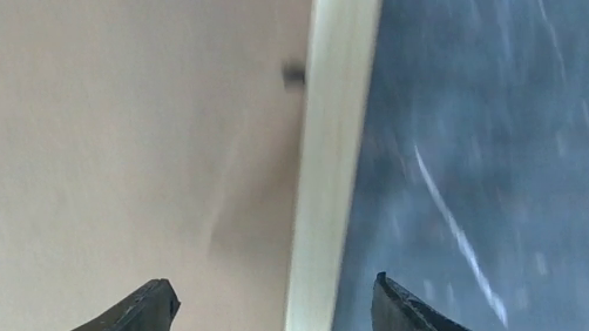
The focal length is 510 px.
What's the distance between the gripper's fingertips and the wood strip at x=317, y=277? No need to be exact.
1 inch

